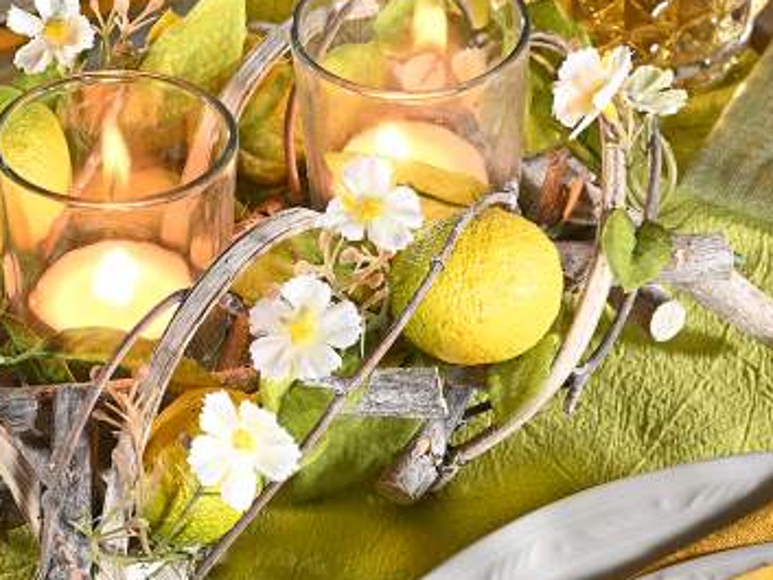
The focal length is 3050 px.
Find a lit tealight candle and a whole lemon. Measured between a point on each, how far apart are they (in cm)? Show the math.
Lit tealight candle: pixel (108, 285), depth ~ 70.5 cm
Whole lemon: pixel (480, 290), depth ~ 70.1 cm
Gap in the image plane ~ 8.6 cm
Depth gap = 70.5 - 70.1 = 0.4 cm
Straight-line distance = sqrt(gap in the image plane**2 + depth gap**2) = sqrt(8.6**2 + 0.4**2) = 8.6 cm
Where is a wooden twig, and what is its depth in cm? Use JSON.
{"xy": [353, 379], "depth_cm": 67.4}
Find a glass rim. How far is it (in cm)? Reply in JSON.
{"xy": [119, 79], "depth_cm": 71.0}
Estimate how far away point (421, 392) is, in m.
0.702
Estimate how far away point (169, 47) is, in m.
0.766
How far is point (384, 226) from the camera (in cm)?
67.9
